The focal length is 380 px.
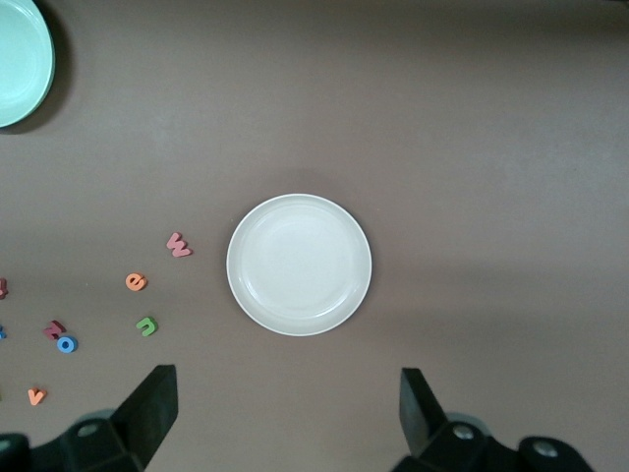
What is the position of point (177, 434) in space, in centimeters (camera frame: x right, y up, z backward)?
(-21.7, -30.6, -58.8)

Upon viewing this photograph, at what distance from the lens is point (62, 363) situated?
0.58 metres

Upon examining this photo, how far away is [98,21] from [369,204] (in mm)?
443

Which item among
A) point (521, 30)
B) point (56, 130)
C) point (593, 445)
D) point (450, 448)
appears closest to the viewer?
point (450, 448)

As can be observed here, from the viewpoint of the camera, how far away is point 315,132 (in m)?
0.52

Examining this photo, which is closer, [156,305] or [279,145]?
[279,145]

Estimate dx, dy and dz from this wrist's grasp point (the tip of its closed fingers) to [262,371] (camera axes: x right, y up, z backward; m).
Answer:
(-0.070, -0.140, -0.405)

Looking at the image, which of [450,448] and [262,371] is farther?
[262,371]

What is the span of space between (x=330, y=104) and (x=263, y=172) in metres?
0.13

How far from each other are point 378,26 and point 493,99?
0.18 meters

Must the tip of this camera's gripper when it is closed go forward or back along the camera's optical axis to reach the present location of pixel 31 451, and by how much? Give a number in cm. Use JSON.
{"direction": "back", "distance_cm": 6.3}

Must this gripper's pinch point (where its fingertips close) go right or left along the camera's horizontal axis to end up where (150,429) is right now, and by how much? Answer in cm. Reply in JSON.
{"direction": "left", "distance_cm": 4.4}

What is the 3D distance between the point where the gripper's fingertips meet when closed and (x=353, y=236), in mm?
367

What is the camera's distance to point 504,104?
0.51 metres

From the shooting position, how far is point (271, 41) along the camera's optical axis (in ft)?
1.66

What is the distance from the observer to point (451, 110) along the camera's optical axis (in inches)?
20.09

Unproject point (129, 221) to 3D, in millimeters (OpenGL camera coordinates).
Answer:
(-270, 23, -544)

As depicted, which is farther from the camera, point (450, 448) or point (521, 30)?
point (521, 30)

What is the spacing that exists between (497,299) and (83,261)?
60.5cm

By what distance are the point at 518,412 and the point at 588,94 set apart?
0.46 meters

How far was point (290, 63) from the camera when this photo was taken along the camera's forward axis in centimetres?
50.9

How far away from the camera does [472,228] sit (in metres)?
0.53

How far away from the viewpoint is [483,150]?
0.52 m

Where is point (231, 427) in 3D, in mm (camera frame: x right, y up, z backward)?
(-132, -293, -583)

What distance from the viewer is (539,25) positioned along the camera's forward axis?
49.4cm

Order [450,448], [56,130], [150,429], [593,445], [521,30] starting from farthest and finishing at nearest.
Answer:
[593,445] → [56,130] → [521,30] → [150,429] → [450,448]

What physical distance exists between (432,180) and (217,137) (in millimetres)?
303
